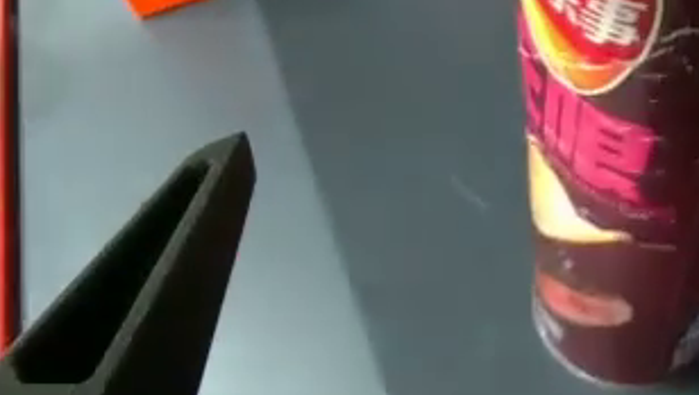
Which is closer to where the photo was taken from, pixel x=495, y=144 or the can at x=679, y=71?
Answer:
The can at x=679, y=71 is in front.
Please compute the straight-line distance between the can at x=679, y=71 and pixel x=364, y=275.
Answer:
The distance is about 19.1 centimeters.
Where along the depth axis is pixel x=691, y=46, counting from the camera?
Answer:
11.8 centimeters, roughly.
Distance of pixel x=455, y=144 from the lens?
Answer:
32.6 centimeters, roughly.
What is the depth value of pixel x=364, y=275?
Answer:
I'd estimate 30.0 centimeters.
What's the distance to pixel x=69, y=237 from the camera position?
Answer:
About 34.8 centimeters.
